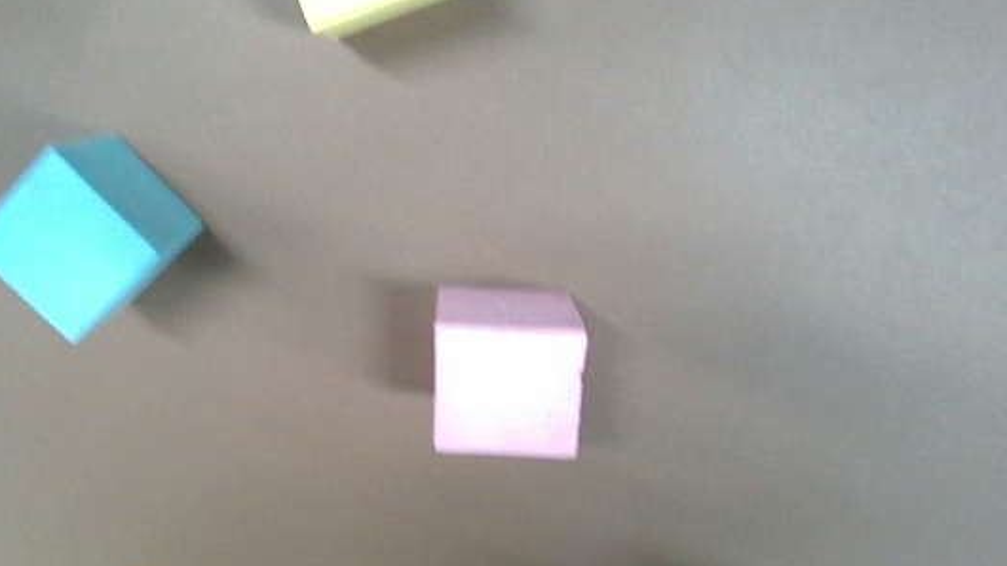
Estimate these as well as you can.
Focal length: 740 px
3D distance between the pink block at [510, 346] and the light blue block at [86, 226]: 0.184 metres
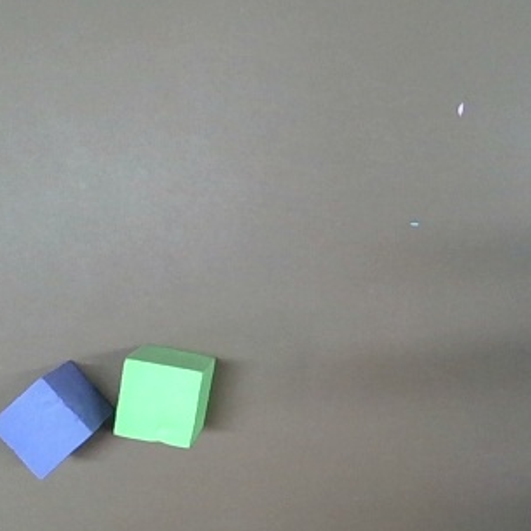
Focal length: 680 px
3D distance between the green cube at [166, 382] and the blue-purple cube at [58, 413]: 0.088 metres
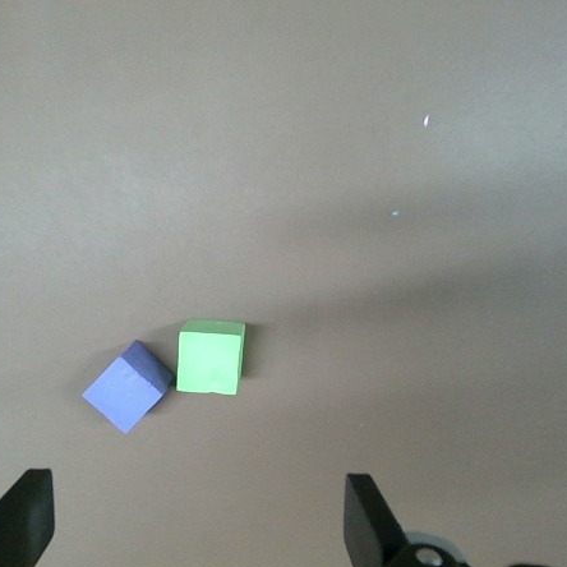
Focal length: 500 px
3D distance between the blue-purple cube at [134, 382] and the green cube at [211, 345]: 0.086 metres
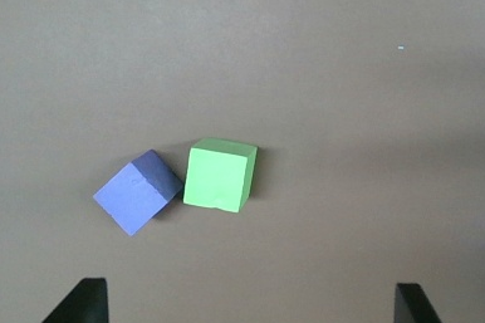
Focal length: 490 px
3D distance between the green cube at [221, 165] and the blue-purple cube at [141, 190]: 0.092 metres
